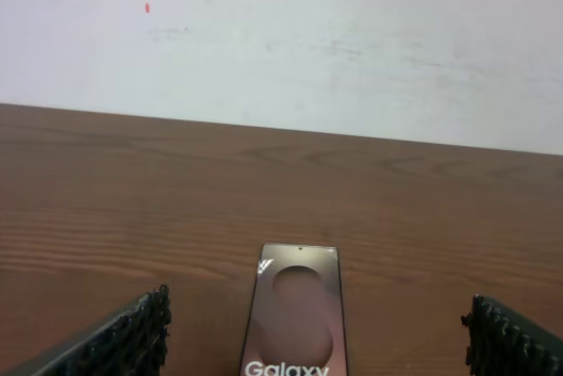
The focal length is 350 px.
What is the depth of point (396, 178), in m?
0.517
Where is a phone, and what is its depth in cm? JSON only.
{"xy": [294, 345], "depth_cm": 25.6}
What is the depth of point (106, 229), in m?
0.343
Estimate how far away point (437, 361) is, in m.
0.272
